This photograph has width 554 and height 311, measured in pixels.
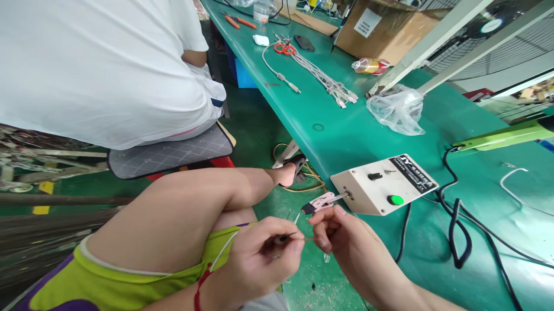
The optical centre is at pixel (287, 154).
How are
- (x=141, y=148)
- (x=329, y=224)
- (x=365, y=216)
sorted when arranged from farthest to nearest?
(x=141, y=148) > (x=365, y=216) > (x=329, y=224)

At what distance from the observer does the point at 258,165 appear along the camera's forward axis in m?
1.12

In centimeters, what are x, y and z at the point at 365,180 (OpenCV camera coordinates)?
(11.9, 5.3, 20.6)

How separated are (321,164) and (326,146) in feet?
0.19

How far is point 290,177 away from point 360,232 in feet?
1.66

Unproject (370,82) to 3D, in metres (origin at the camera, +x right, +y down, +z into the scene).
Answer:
(0.387, -0.444, 0.626)

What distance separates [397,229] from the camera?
0.790 ft

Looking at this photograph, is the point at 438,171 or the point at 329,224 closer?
the point at 329,224

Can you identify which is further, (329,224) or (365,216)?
(365,216)

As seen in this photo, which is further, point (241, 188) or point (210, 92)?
point (210, 92)

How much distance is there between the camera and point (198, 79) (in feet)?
1.40

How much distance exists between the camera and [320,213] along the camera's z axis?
0.20 m

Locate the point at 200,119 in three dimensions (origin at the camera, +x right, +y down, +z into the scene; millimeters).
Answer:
(-275, -147, 428)

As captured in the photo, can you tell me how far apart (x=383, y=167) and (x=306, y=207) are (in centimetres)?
16.0

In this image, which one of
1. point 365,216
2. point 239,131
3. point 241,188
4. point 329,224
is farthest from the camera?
point 239,131

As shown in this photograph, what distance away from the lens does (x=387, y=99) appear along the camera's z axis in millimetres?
435

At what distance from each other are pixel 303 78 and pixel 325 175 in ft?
1.42

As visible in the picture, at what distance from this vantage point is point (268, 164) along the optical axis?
110.9cm

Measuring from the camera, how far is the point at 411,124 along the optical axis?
1.298ft

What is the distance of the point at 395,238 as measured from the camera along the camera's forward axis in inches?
9.07

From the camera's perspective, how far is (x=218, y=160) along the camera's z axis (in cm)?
75.7

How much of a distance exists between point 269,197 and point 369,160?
2.651ft

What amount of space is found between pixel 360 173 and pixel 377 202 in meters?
0.06
